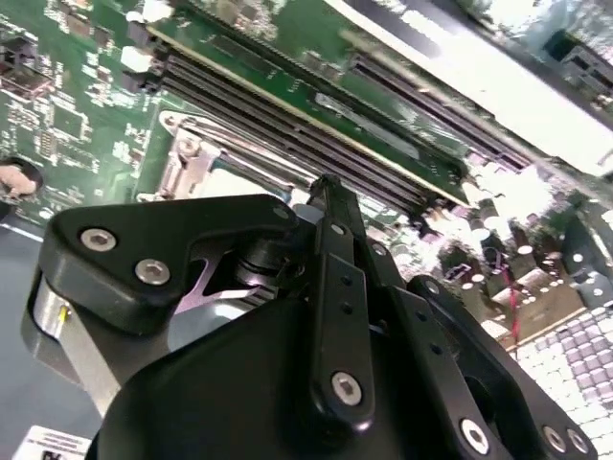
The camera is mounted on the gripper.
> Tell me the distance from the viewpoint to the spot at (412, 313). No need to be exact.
94 millimeters.
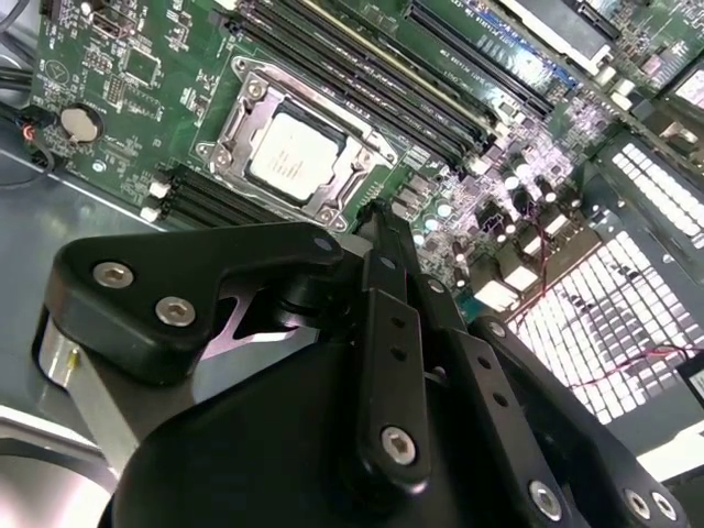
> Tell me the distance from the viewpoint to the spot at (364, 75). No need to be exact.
224 millimeters.
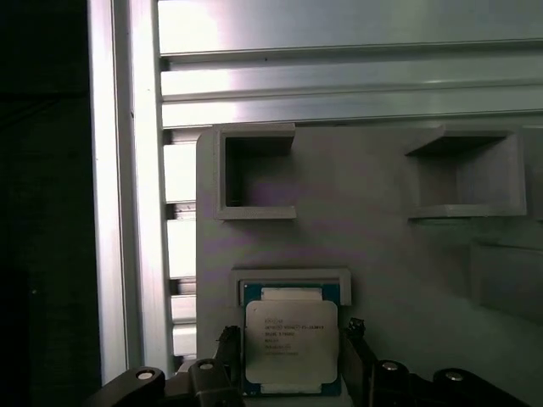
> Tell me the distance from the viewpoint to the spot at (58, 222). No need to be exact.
1004 millimeters.
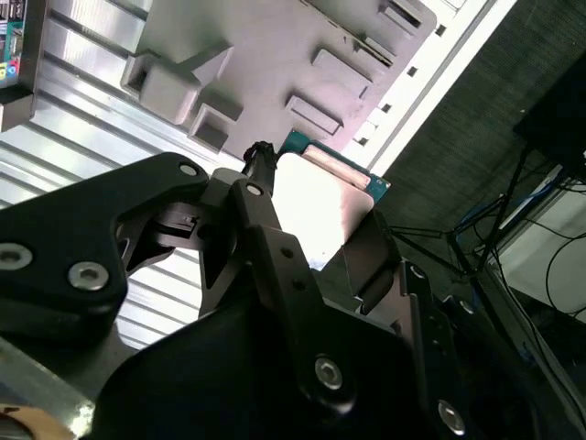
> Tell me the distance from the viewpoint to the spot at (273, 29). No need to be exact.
318 millimeters.
